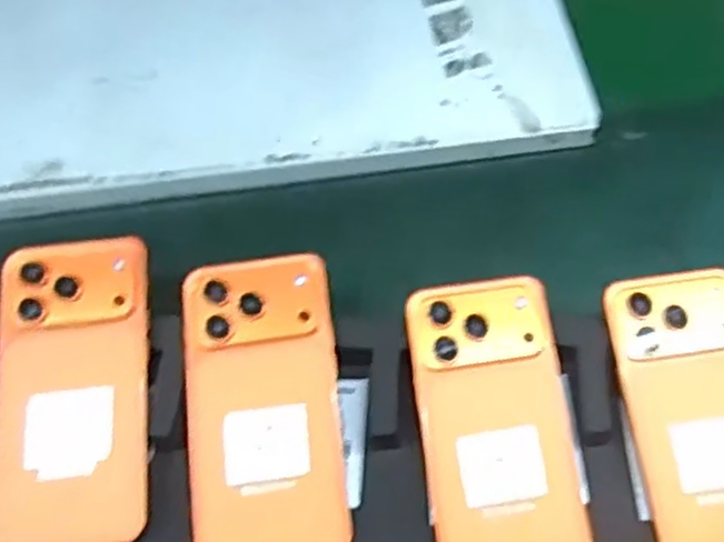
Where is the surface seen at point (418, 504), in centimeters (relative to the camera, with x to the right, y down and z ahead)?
(3.1, 12.2, 41.4)

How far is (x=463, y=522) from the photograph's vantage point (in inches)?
15.67

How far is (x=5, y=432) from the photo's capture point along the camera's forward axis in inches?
17.33

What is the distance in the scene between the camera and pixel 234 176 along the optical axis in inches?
21.02

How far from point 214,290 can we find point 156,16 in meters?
0.282

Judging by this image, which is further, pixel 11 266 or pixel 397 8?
pixel 397 8

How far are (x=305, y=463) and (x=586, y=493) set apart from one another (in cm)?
14.9

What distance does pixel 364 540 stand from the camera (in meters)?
0.409

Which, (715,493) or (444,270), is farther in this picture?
(444,270)

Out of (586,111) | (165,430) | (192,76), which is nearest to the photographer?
(165,430)

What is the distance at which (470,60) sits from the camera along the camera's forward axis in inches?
22.31

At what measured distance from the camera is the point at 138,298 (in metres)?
0.459

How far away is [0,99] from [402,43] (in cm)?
27.7

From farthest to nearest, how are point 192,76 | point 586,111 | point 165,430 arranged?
point 192,76 → point 586,111 → point 165,430

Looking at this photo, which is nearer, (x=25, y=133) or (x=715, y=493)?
(x=715, y=493)

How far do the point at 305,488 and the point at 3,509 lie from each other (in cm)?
14.9

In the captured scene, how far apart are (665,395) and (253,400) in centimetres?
22.1

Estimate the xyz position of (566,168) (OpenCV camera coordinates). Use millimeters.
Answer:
(142, -71, 531)

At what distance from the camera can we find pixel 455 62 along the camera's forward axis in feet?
1.859

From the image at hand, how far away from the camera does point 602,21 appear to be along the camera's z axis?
975 mm

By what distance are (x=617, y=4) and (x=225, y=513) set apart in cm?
83.2

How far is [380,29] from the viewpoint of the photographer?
0.596m

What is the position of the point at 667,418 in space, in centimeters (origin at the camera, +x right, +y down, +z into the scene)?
(16.5, 7.9, 40.6)
